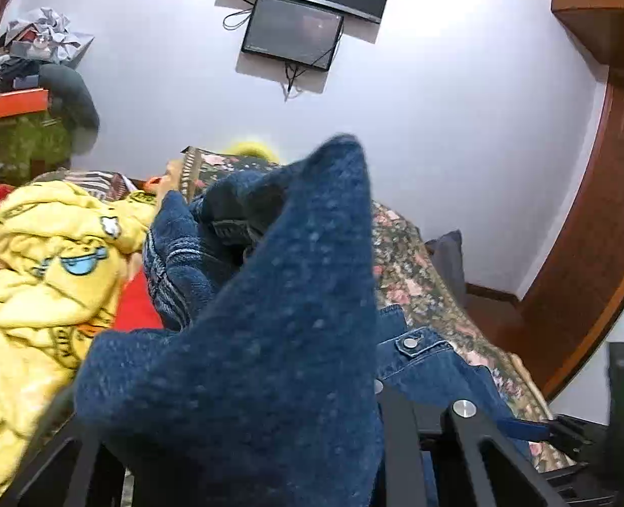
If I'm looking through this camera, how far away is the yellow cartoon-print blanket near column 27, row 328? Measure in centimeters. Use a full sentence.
In this image, the depth of the yellow cartoon-print blanket near column 27, row 328 is roughly 23.4 cm.
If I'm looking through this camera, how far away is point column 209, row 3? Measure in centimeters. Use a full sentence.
In this image, the depth of point column 209, row 3 is roughly 99.3 cm.
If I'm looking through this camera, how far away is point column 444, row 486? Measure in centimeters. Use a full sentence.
In this image, the depth of point column 444, row 486 is roughly 5.6 cm.
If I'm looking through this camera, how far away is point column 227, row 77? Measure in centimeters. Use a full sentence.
In this image, the depth of point column 227, row 77 is roughly 119.5 cm.
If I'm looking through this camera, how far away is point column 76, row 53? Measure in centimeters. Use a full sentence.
In this image, the depth of point column 76, row 53 is roughly 91.9 cm.
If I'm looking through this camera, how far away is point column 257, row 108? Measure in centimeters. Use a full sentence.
In this image, the depth of point column 257, row 108 is roughly 128.4 cm.
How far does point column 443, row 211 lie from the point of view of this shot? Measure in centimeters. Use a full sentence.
By my estimate, point column 443, row 211 is 162.4 cm from the camera.
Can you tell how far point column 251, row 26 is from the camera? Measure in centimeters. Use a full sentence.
The z-distance from the camera to point column 251, row 26 is 102.8 cm.
